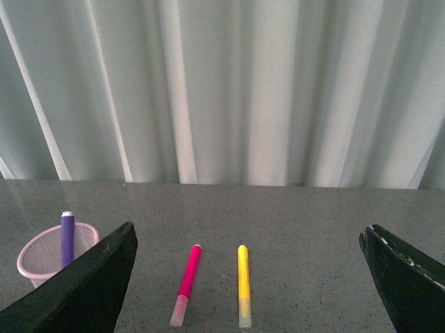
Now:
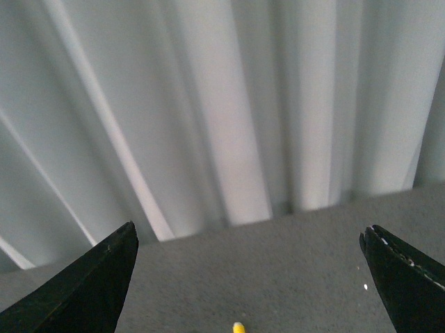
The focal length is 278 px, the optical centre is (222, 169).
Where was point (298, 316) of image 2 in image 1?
[295, 253]
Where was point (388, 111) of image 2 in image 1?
[409, 111]
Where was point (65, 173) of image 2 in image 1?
[127, 96]
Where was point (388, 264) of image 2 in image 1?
on the gripper
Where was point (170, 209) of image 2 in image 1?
[201, 155]
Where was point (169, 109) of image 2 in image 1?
[226, 63]
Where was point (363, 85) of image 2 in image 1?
[392, 83]
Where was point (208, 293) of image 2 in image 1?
[220, 224]
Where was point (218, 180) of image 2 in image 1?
[249, 138]
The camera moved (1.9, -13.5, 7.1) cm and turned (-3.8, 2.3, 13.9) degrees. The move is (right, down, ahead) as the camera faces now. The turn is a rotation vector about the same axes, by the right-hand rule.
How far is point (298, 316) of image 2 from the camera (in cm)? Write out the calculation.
In image 1: (295, 253)
Lens distortion: small
With the camera's turn undone = (295, 253) rotated by (3.8, -2.3, -13.9) degrees = (298, 215)
Disparity in y = 215 - 316 = -101 px
Pixels from centre = 215 - 169 = 46 px
Depth = (focal length * move down - pixels from centre * move ahead) / disparity = (278 * (-13.5) - 46 * 7.1) / (-101) = (-3753 - 326.6) / (-101) = -4079.6 / (-101) = 40.4 cm
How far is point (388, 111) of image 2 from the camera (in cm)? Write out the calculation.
In image 1: (409, 111)
Lens distortion: small
With the camera's turn undone = (409, 111) rotated by (3.8, -2.3, -13.9) degrees = (376, 51)
Disparity in y = 51 - 111 = -60 px
Pixels from centre = 51 - 169 = -118 px
Depth = (focal length * move down - pixels from centre * move ahead) / disparity = (278 * (-13.5) - (-118) * 7.1) / (-60) = (-3753 - (-837.8)) / (-60) = -2915.2 / (-60) = 48.6 cm
